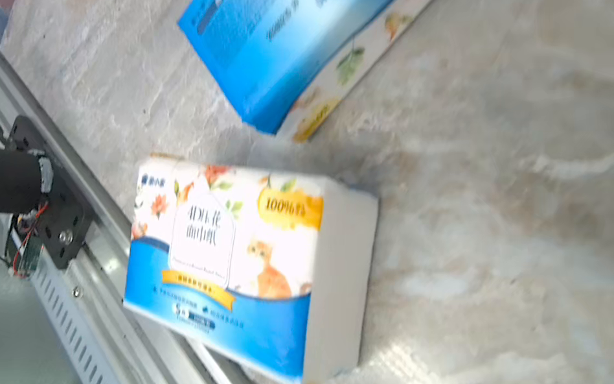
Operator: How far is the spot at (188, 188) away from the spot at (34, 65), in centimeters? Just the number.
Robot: 39.4
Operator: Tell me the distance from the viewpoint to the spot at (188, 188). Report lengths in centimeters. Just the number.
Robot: 24.6
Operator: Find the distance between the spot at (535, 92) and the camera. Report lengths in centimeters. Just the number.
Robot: 22.7
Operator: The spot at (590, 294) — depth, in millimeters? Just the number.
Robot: 211
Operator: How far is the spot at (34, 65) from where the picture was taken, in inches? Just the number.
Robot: 19.5
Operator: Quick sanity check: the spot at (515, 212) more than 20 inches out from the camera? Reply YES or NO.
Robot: NO.
